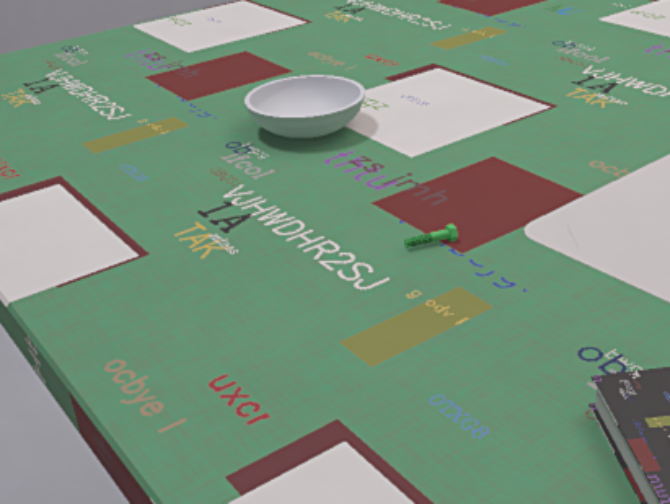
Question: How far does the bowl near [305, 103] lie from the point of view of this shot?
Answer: Maybe 65.6 centimeters.

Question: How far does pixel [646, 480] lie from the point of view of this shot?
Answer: Maybe 31.0 centimeters.

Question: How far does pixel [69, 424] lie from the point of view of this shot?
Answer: Maybe 173.1 centimeters.

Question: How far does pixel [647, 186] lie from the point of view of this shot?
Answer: Maybe 52.0 centimeters.

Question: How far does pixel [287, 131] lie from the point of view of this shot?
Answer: Maybe 59.9 centimeters.

